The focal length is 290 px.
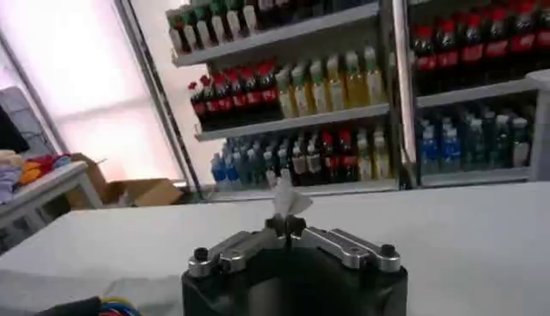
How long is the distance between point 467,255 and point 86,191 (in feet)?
4.48

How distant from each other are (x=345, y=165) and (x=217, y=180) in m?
0.65

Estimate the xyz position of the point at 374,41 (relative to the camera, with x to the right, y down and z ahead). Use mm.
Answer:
(444, -563, 1309)

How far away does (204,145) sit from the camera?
7.116ft

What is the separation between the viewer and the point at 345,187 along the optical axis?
4.114ft

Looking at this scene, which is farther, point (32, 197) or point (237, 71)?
point (237, 71)

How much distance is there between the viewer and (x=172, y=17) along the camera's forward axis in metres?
1.24

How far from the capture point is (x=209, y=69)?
158.7 centimetres

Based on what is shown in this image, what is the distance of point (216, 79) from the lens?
130.2 centimetres

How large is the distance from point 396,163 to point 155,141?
73.88 inches

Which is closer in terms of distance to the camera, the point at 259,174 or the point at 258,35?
the point at 258,35

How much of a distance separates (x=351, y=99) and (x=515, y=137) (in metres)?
0.60

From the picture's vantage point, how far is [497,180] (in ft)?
3.42

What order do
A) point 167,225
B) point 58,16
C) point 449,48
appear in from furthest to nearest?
1. point 58,16
2. point 449,48
3. point 167,225

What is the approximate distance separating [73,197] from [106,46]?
115.3 cm

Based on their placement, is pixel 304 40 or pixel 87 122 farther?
pixel 87 122

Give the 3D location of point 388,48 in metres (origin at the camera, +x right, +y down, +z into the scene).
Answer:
(0.368, -0.382, 0.940)

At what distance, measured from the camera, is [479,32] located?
37.16 inches

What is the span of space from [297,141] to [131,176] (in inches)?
72.38

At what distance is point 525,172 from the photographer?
3.370 feet

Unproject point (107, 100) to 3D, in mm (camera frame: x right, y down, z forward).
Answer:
(-1352, -496, 2240)

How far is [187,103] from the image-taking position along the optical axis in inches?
80.57

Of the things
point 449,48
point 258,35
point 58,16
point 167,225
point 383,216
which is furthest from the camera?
point 58,16
